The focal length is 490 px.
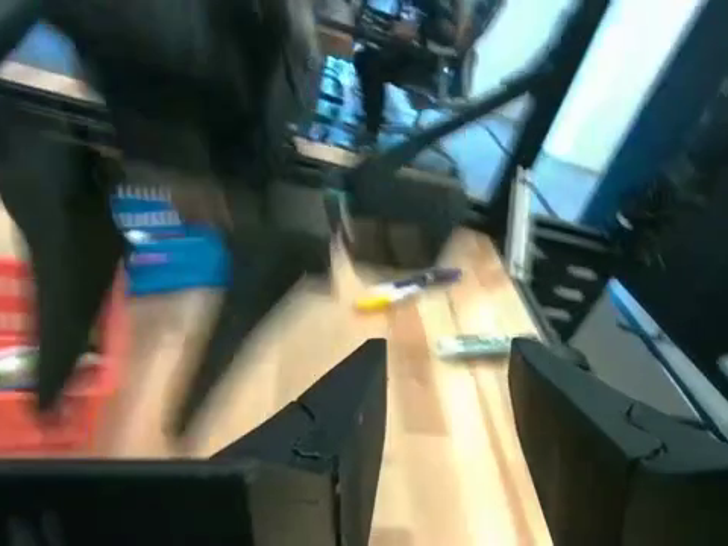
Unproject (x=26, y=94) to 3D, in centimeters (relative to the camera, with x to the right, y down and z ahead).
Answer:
(-40.1, -21.3, 62.1)

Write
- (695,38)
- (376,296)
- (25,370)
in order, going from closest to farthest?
(25,370), (376,296), (695,38)

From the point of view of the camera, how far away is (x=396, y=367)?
0.422 meters

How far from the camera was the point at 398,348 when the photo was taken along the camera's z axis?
44.3 cm

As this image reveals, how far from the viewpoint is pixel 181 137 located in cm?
16.0

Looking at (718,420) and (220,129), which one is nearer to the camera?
(220,129)

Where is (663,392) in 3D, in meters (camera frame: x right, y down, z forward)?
(1.287, 0.512, 1.992)

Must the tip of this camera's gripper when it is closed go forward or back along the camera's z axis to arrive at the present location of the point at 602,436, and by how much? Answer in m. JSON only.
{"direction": "back", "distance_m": 0.044}

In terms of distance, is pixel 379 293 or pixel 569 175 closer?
pixel 379 293

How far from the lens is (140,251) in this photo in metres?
0.382

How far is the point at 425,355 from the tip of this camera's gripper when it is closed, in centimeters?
34.3

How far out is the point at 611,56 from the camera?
3491 millimetres

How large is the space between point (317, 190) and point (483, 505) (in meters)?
0.263

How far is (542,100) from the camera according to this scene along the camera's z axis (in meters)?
0.589

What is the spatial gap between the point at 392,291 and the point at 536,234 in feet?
0.996

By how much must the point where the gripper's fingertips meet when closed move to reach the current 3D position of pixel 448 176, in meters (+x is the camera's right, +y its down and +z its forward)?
(0.008, -0.051, 0.050)

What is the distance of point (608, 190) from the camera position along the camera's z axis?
2.921 metres

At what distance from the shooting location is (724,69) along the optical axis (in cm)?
222.8

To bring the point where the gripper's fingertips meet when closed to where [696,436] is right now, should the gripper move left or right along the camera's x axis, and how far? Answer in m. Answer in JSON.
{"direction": "right", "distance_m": 0.024}

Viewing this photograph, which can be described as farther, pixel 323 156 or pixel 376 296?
pixel 323 156

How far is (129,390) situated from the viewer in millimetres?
335

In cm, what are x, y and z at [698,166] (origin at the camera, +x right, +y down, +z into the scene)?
(46.0, -14.8, 63.6)

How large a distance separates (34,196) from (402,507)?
26.7 centimetres

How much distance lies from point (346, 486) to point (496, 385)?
0.397 m

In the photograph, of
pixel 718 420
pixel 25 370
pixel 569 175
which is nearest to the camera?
pixel 25 370

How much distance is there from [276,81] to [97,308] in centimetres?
9.7

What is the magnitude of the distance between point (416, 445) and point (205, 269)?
225 millimetres
